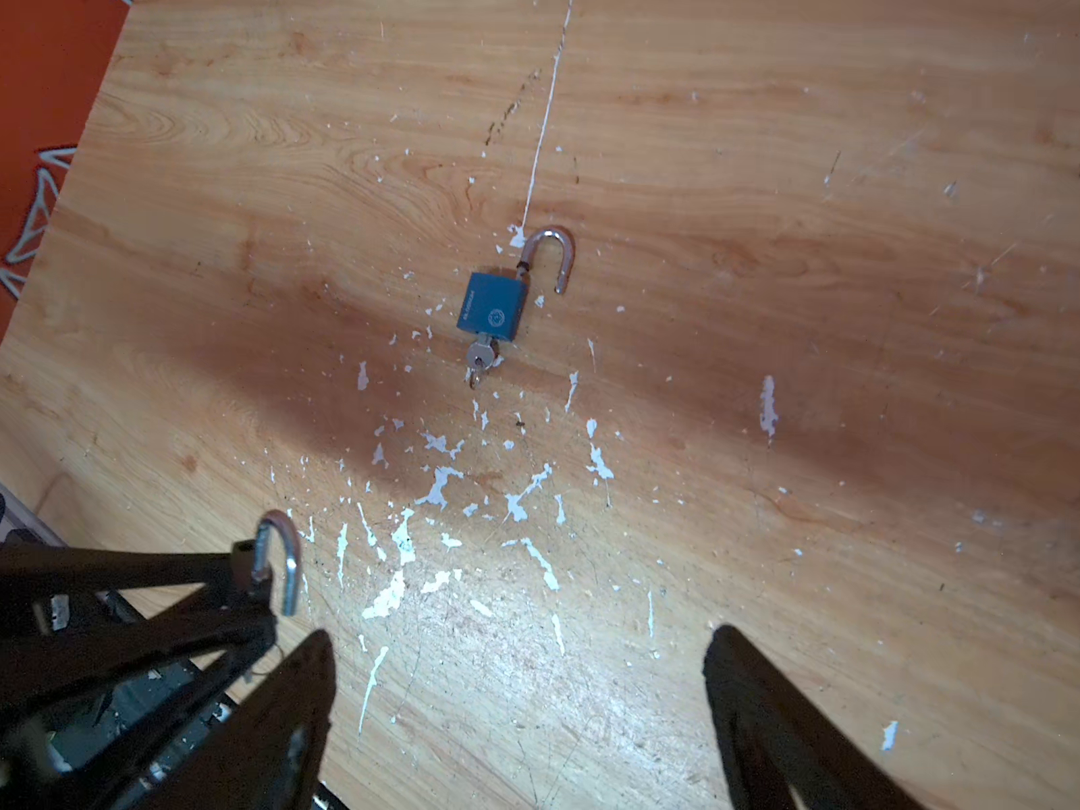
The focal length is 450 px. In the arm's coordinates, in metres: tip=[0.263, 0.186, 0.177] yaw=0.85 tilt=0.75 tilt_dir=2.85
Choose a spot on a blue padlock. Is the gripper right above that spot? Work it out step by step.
Blue padlock: pixel (495, 293)
Spot straight below the gripper: (629, 553)
Gap right in the image ≈ -0.072 m
Gap up in the image ≈ 0.142 m
Image right, in the arm's axes = (cos(yaw), sin(yaw)) = (cos(0.85), sin(0.85)) = (0.660, 0.751)
Image up, in the arm's axes = (-sin(yaw), cos(yaw)) = (-0.751, 0.660)
Move = gap right * image right + gap up * image up = -0.072 * (0.660, 0.751) + 0.142 * (-0.751, 0.660) = (-0.154, 0.040) m
Goal = tip + move = (0.263, 0.186) + (-0.154, 0.040) = (0.109, 0.226) m
Length of the move = sqrt((-0.154)^2 + 0.040^2) = 0.159 m
Lined up (within 0.02 m)? 0.159 >= 0.02, so no
